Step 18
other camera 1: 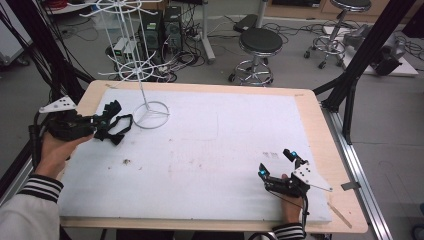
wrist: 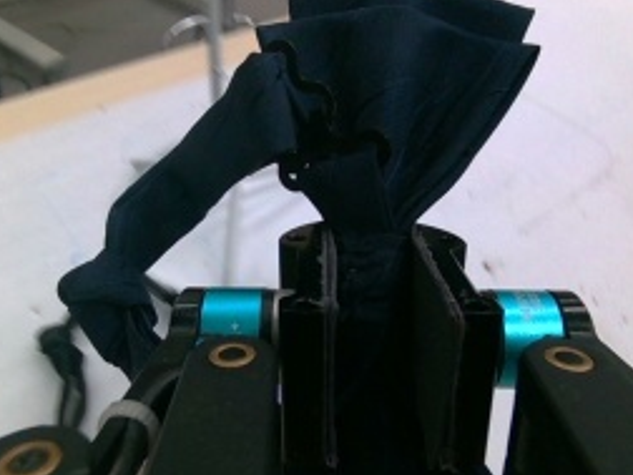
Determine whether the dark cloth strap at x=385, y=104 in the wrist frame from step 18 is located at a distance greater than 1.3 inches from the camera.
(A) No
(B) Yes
B
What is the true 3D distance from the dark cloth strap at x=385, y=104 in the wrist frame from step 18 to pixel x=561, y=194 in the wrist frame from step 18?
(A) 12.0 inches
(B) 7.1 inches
A
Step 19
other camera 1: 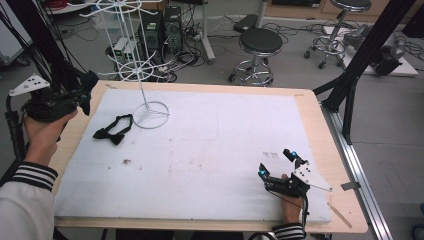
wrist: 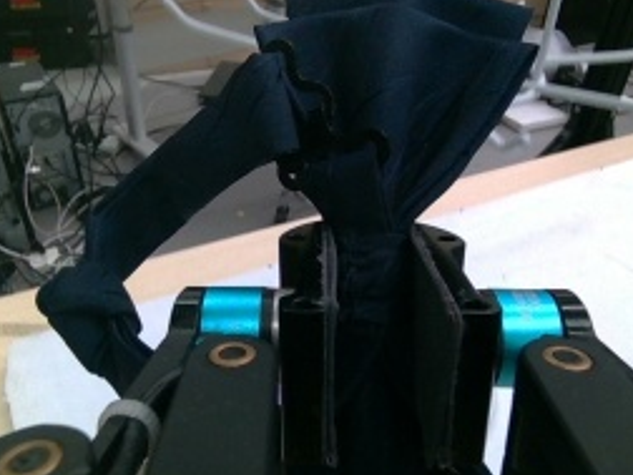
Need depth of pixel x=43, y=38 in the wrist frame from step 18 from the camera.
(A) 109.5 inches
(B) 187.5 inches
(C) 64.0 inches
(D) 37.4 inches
C
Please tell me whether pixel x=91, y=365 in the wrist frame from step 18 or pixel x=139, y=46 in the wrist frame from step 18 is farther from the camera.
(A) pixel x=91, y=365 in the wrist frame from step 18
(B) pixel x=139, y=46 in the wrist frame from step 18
B
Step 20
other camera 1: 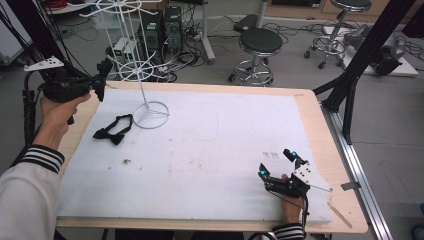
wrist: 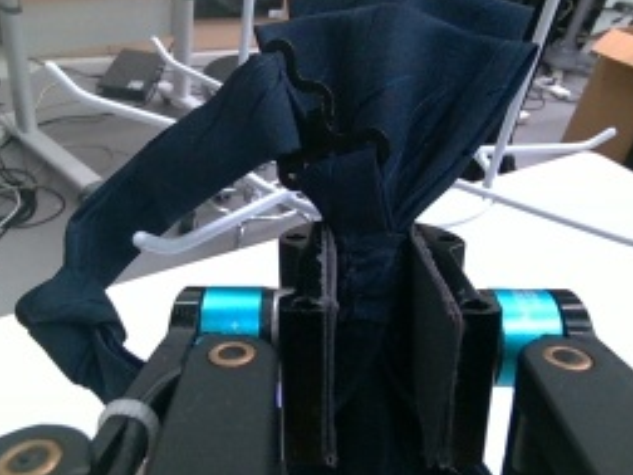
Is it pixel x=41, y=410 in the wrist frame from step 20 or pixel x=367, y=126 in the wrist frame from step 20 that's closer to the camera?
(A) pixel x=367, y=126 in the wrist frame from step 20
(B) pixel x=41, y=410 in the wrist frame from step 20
A
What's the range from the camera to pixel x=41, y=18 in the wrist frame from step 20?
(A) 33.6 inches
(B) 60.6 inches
B
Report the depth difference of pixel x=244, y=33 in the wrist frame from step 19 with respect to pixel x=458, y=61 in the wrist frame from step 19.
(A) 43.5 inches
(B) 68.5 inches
B
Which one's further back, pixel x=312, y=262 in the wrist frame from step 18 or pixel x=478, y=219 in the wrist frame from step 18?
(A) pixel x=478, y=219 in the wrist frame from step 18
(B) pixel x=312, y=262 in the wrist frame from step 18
A
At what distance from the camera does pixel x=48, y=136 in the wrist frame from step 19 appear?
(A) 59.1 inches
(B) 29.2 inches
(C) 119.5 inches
A
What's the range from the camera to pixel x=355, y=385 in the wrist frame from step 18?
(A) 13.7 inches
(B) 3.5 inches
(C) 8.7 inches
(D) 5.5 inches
B
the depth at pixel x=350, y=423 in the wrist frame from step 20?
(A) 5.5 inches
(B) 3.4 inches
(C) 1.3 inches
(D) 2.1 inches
B
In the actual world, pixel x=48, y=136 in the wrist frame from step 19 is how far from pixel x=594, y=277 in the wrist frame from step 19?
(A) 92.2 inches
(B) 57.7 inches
B
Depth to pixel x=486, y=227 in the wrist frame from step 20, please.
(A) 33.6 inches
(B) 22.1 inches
B
